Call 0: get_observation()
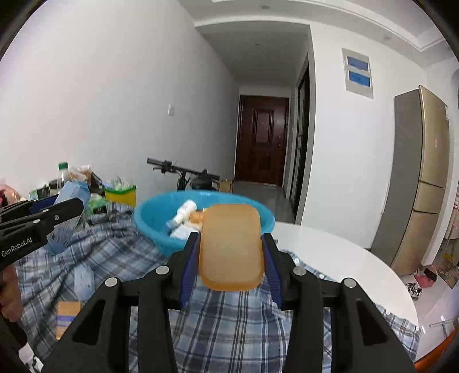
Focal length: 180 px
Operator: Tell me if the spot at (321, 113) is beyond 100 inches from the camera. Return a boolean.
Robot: false
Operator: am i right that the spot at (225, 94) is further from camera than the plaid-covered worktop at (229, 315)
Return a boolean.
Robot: true
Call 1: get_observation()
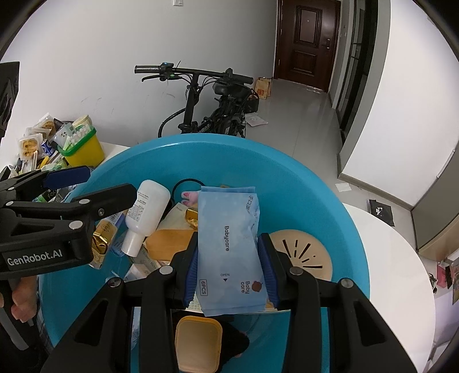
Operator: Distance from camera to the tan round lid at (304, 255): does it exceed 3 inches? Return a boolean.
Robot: true
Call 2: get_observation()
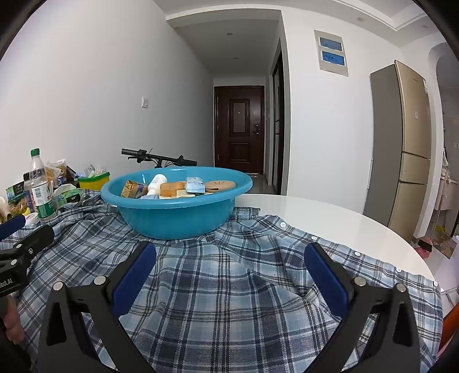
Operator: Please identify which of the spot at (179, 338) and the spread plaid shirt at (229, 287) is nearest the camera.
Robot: the spot at (179, 338)
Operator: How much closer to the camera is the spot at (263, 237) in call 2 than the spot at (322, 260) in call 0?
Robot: 4.0 inches
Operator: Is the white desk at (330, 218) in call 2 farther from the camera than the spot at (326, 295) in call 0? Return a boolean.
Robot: true
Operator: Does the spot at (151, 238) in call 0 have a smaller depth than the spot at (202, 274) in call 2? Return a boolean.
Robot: false
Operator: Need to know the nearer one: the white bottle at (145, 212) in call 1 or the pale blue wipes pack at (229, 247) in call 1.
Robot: the pale blue wipes pack
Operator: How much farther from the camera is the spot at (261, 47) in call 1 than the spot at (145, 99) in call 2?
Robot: 29.2 inches
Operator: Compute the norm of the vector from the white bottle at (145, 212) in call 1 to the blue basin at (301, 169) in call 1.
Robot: 7.1 inches
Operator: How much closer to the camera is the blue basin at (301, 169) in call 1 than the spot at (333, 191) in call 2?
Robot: 53.2 inches
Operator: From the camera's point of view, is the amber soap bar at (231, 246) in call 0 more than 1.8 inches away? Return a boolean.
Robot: true
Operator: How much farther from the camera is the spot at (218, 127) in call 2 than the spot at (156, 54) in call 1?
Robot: 134.4 inches
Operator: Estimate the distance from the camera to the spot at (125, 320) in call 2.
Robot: 5.4 inches
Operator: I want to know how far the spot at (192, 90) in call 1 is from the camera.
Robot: 24.0 inches
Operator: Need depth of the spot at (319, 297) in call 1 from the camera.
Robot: 2.5 inches
